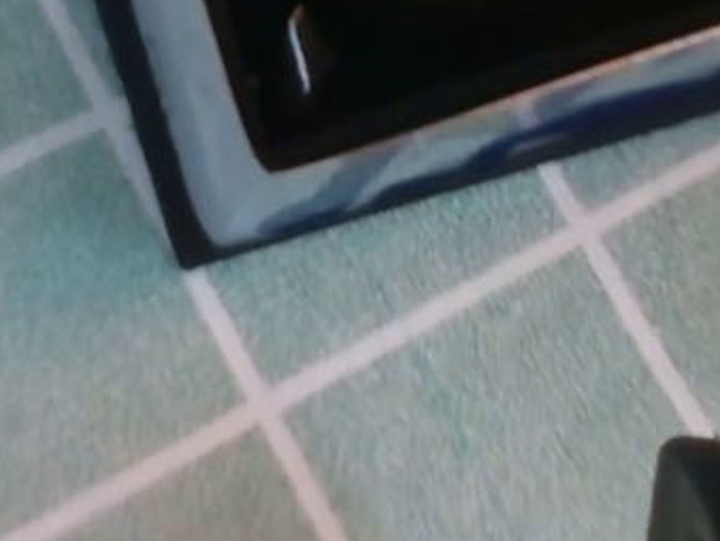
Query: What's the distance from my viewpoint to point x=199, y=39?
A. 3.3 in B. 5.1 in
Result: B
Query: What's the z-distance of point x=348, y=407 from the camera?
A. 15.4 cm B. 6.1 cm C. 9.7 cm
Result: A
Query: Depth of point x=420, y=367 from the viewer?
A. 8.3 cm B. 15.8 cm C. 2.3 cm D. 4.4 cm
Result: B
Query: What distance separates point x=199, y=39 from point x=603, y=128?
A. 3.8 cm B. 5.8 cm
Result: B
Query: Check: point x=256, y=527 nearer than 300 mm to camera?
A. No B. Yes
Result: B
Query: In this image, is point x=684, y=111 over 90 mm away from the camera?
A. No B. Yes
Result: B
